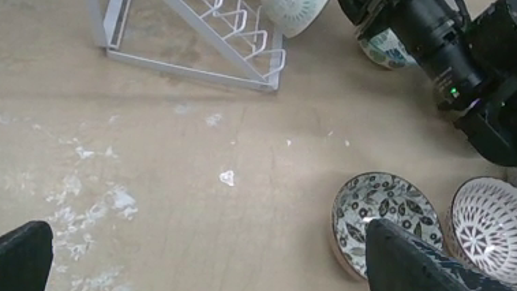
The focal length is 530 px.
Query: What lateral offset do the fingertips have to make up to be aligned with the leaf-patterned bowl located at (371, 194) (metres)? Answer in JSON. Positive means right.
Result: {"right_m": 0.150}
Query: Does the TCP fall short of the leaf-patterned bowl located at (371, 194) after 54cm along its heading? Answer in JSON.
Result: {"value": false}
